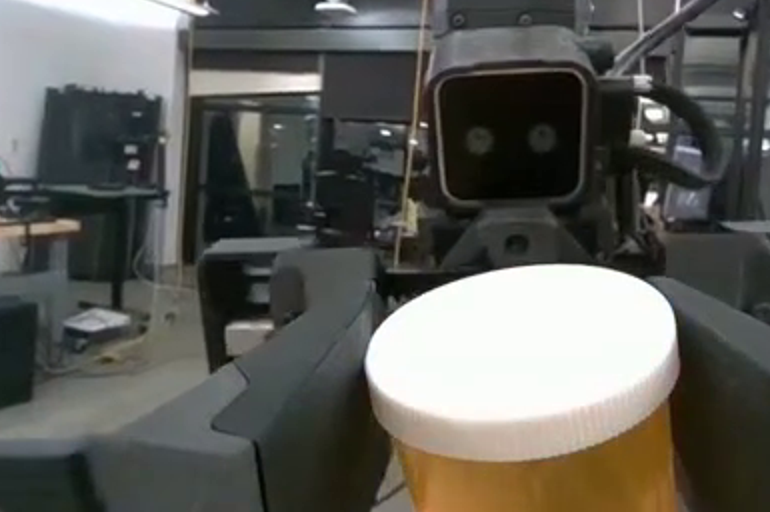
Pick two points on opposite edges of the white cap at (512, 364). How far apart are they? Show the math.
Actual span ~ 4.1 cm
Edge pixels: (370, 384), (675, 343)
Apparent span = sqrt((675 - 370)**2 + (384 - 343)**2) = 308 px
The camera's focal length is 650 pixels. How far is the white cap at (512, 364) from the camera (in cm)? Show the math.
Distance = focal length * actual span / apparent span = 650 * 4.1 / 308 = 8.7 cm
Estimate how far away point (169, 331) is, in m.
4.60
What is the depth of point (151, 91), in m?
5.20
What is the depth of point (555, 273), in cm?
10.9
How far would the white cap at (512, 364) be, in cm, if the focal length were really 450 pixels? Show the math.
Distance = focal length * actual span / apparent span = 450 * 4.1 / 308 = 6.0 cm
